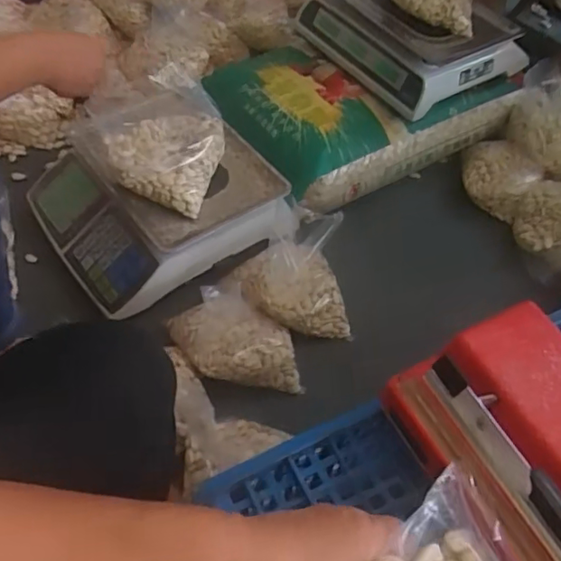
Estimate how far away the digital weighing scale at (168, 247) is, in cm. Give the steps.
Edge pixels: (61, 261), (259, 153)
Real size ≈ 37.2 cm
Size in the image = √((259 − 61)² + (261 − 153)²) = 226 px
Focal length ≈ 580 px
Distance from the camera = focal length × real size / size in the image = 580 × 37.2 / 226 = 95.5 cm
